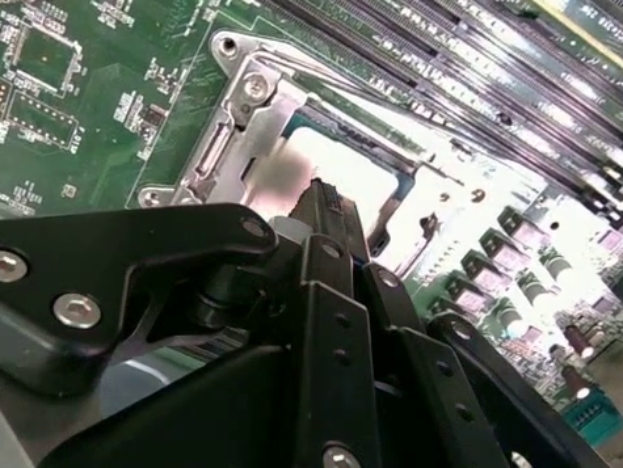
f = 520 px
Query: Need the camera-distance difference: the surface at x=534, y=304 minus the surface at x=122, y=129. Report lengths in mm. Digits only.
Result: 29
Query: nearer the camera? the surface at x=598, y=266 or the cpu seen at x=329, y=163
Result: cpu seen at x=329, y=163
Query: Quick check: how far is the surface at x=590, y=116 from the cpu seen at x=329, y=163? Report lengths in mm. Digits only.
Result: 83
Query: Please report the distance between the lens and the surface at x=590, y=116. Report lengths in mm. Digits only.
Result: 166
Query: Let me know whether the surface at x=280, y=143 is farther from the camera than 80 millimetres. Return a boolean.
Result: True
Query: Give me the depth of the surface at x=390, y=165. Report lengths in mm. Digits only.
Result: 168
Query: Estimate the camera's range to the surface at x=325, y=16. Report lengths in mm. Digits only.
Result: 148
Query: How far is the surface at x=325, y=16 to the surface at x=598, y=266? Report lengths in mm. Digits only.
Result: 135
